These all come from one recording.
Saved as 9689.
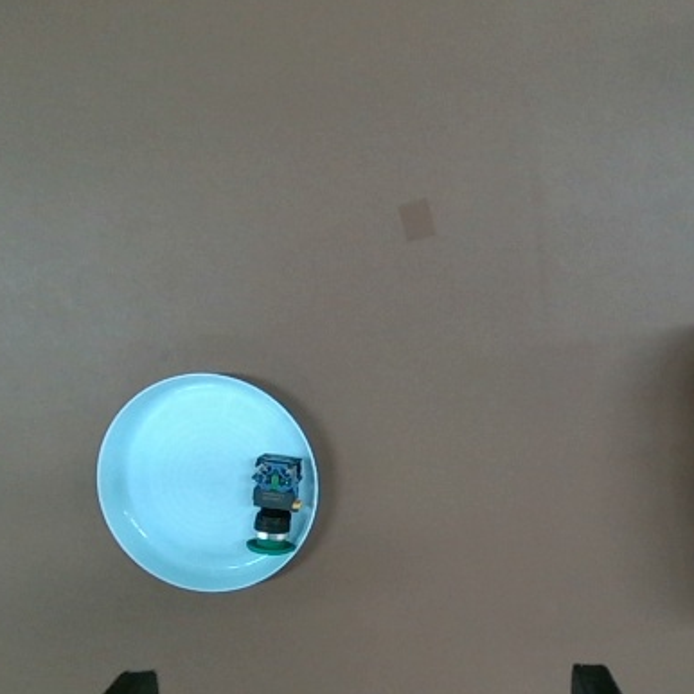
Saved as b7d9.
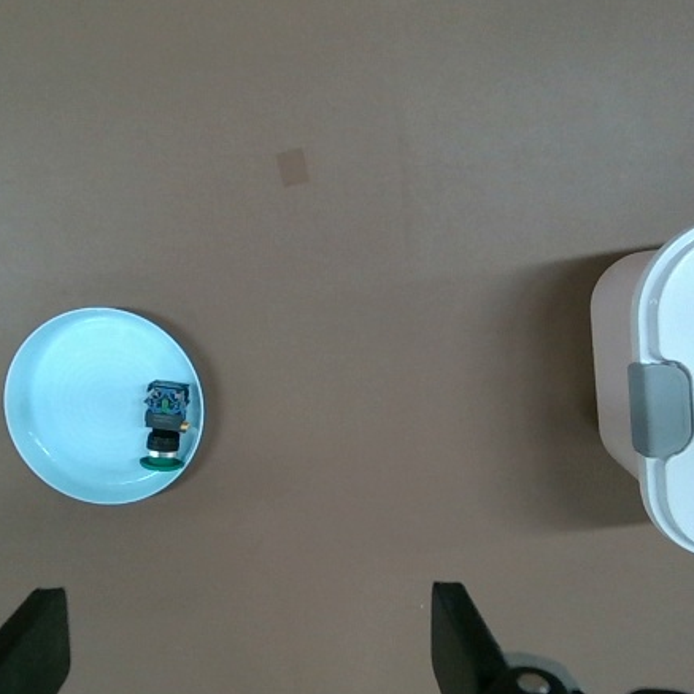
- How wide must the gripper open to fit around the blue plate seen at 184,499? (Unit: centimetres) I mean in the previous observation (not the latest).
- 18.3 centimetres.
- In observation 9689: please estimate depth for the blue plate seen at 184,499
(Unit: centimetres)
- 59.0 centimetres.
